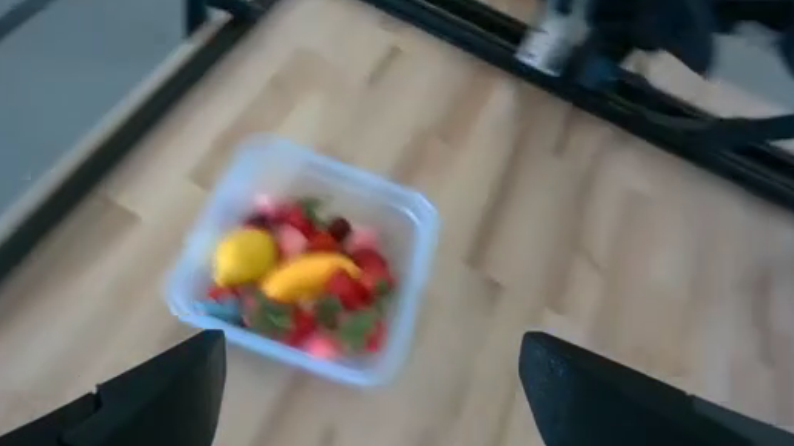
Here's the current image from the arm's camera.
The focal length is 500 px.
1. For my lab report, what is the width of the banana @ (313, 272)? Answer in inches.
1.5
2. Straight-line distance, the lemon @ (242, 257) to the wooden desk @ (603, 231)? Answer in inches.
16.6
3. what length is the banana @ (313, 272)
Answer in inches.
3.0
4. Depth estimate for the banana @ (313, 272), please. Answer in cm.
40.8
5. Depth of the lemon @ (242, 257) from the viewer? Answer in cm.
41.1
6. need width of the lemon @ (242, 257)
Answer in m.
0.055
